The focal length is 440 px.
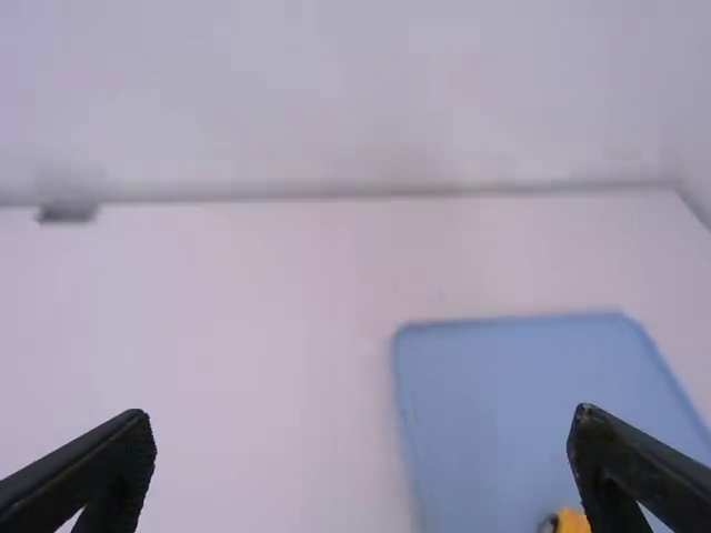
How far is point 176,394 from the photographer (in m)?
0.380

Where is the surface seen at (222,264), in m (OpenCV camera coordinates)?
(-0.147, -0.007, 0.477)

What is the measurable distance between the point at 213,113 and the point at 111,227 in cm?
17.9

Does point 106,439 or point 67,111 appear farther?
point 67,111

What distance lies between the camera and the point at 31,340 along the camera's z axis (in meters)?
0.403

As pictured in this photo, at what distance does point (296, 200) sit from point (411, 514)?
1.232 ft

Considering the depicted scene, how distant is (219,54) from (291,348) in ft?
0.974

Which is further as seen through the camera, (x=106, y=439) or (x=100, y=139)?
(x=100, y=139)

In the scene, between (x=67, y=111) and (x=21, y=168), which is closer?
(x=67, y=111)

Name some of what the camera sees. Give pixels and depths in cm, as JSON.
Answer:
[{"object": "blue tray", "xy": [500, 389], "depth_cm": 39.8}]

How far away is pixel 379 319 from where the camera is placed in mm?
445

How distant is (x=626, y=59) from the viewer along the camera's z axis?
473mm

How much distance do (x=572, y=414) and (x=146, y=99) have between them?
1.708 ft

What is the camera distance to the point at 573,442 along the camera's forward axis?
0.305ft

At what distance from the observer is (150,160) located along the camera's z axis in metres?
0.509

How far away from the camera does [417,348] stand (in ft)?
1.376

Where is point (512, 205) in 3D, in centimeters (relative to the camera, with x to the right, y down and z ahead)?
(20.5, -8.6, 57.2)

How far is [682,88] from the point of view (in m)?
0.506
